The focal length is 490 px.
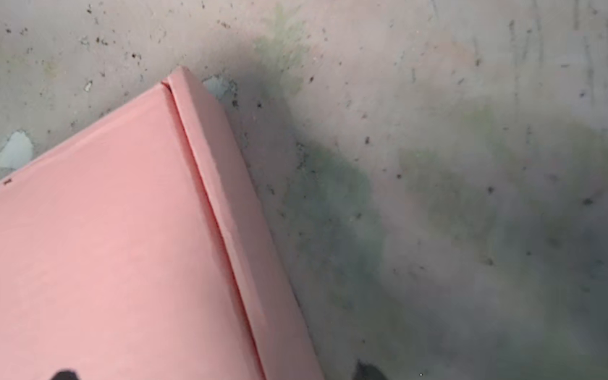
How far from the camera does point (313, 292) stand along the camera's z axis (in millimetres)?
171

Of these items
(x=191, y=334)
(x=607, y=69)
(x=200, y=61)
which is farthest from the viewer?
(x=200, y=61)

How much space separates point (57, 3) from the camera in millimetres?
212

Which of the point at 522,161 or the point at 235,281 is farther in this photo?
the point at 522,161

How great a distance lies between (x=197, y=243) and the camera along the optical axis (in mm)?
137

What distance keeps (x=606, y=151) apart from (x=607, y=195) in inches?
0.46

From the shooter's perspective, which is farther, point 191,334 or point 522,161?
point 522,161

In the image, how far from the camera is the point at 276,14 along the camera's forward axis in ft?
0.605

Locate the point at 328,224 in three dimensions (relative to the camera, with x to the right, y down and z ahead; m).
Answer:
(0.007, 0.010, 0.172)

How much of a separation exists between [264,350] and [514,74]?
108mm

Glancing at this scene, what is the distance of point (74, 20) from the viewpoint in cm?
20.8

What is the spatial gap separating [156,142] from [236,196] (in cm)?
2.9

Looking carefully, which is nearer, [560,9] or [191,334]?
[191,334]

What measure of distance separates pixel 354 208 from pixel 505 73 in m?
0.061

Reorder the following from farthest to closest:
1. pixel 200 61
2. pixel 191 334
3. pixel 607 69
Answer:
pixel 200 61 → pixel 607 69 → pixel 191 334

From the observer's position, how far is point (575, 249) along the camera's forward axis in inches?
6.16

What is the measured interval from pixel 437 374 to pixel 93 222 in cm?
10.9

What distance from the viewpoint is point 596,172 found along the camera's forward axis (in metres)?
0.157

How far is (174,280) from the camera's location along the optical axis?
0.449 ft

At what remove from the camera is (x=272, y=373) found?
0.130 metres

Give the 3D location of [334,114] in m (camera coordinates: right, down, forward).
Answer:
(0.010, -0.025, 0.175)

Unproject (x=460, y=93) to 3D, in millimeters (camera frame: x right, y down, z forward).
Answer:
(48, -30, 167)

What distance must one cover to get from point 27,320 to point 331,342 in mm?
96
